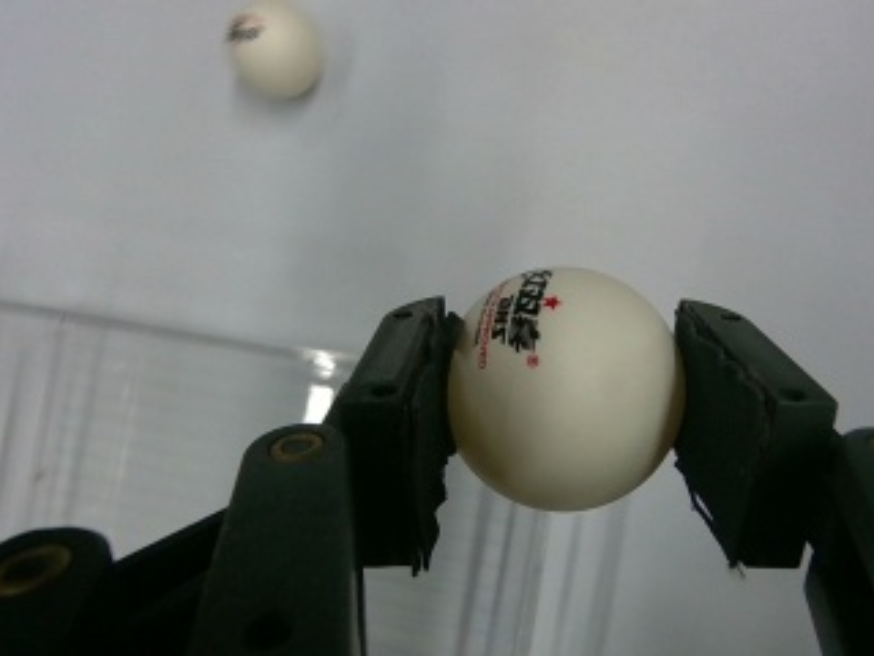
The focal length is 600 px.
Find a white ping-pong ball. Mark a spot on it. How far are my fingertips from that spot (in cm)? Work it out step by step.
Where the fingertips would meet: pixel (555, 367), depth ~ 11.4 cm
White ping-pong ball: pixel (274, 39), depth ~ 24.8 cm
Forward = object depth - fingertip depth = 24.8 - 11.4 = 13.4 cm
Right of the fingertips ~ -10.7 cm
Down from the fingertips ~ -12.9 cm
Straight-line distance = sqrt(forward**2 + right**2 + down**2) = sqrt(13.4**2 + (-10.7)**2 + (-12.9)**2) = 21.5 cm
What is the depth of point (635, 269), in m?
0.268
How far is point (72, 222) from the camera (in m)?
0.292
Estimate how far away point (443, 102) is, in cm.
27.8
